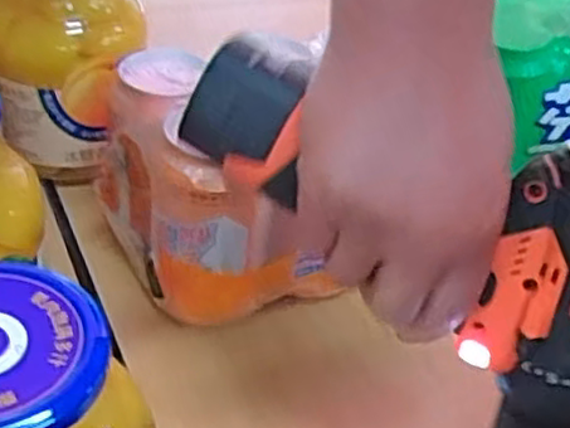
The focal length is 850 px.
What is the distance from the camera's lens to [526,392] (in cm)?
34.1

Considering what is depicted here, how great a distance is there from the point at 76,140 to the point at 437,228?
1.016 ft

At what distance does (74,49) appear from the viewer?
0.520m

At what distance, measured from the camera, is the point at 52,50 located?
51.6 centimetres

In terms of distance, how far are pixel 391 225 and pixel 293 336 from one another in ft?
0.638

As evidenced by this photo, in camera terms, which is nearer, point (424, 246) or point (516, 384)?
point (424, 246)

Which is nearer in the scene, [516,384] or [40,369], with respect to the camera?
[40,369]

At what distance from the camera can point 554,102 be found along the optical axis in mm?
576

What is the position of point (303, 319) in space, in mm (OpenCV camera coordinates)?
(11, 61, 496)

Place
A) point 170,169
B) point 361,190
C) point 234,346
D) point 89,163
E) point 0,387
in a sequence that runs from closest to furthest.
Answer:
point 0,387 → point 361,190 → point 170,169 → point 234,346 → point 89,163

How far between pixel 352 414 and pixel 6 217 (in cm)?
20.0

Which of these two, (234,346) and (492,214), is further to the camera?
(234,346)

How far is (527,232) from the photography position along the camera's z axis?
0.328m

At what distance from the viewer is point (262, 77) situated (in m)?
0.338

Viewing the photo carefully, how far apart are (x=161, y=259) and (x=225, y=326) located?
5.6cm

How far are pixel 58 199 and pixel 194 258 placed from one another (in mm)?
157

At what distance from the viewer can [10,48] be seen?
51.8 centimetres

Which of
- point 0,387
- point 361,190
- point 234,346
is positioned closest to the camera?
point 0,387

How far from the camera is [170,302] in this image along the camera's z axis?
47.0cm

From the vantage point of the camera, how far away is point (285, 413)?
1.419ft

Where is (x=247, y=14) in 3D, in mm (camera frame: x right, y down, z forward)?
(-39, -203, 874)

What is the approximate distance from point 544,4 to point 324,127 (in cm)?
35.9

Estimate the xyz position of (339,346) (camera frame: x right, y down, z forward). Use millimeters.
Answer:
(31, 75, 482)
